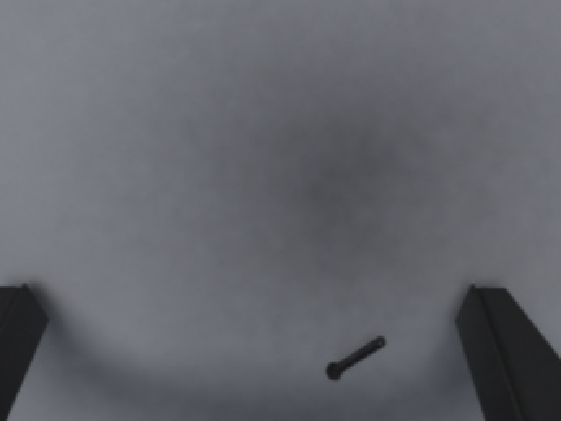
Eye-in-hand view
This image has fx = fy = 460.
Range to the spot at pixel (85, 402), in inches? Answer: Close to 7.5 in.
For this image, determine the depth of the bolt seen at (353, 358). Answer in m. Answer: Its depth is about 0.144 m.
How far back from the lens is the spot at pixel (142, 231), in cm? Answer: The camera is 10.1 cm from the spot at pixel (142, 231).
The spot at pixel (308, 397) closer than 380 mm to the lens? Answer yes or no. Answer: Yes.
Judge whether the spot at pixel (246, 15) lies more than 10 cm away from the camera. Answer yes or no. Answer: No.
